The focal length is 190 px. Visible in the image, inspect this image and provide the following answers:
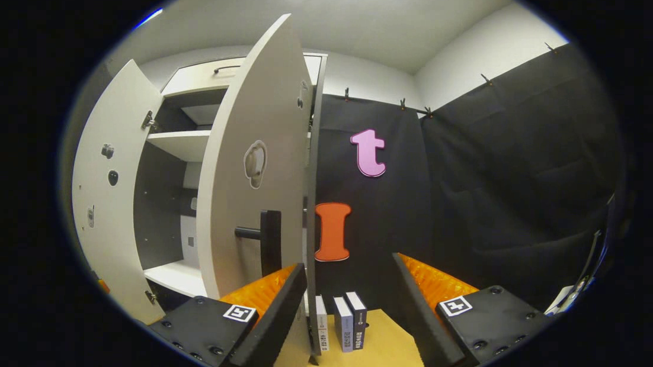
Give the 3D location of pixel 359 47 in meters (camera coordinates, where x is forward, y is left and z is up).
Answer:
(1.605, -0.343, 1.772)

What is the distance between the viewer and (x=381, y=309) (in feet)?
2.603

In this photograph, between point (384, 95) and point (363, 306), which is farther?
point (384, 95)

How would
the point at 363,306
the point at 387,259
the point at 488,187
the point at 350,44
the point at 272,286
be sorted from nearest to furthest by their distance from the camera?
the point at 272,286
the point at 363,306
the point at 488,187
the point at 387,259
the point at 350,44

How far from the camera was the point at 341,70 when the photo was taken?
1.635 m

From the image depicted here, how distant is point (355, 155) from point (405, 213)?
422 millimetres

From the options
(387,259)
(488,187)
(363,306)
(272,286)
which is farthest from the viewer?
(387,259)

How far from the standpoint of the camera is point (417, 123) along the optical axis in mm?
1028

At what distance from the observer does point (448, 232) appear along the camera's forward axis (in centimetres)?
80.2

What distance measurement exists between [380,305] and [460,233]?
0.608 meters

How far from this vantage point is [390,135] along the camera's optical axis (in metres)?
0.979

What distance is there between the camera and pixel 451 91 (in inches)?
50.33

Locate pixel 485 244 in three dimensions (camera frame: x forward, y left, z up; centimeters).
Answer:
(59.8, -71.7, -32.5)

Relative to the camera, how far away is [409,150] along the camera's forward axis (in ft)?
3.176

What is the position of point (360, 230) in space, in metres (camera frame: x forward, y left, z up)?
(0.859, -0.159, -0.254)

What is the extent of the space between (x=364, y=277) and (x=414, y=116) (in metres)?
1.110

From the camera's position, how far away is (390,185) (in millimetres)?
913

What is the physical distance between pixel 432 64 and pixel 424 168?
165.2cm

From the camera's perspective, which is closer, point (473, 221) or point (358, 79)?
point (473, 221)

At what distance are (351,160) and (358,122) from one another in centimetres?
26.1

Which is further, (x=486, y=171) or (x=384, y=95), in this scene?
(x=384, y=95)

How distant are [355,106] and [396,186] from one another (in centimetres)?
56.5

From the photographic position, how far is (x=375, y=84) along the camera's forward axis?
1663mm
